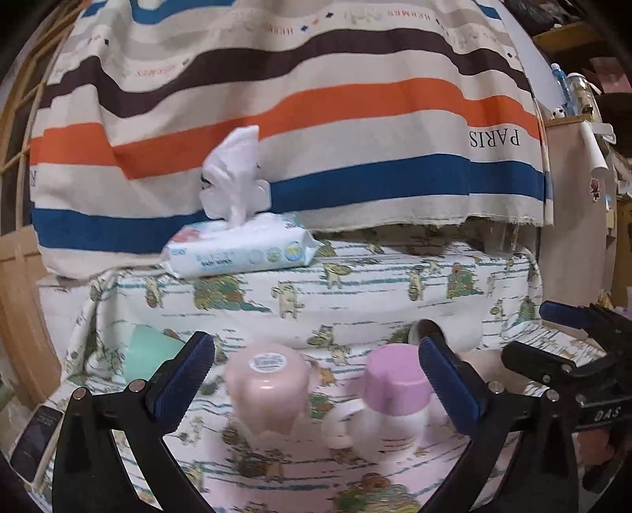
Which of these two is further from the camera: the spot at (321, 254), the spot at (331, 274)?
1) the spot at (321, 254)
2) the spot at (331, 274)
1)

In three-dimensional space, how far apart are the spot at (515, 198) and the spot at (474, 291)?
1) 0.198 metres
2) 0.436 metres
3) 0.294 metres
1)

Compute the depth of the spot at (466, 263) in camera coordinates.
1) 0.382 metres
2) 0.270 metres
1)

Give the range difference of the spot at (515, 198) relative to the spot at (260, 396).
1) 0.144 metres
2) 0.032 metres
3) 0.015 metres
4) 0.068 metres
1)

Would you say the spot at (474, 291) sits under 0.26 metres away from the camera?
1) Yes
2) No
2)

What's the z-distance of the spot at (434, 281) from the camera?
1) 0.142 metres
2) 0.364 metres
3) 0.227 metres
2)

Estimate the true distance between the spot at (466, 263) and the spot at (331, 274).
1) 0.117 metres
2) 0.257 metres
2)

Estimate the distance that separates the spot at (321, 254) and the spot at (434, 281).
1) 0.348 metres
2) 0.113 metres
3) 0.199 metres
3)

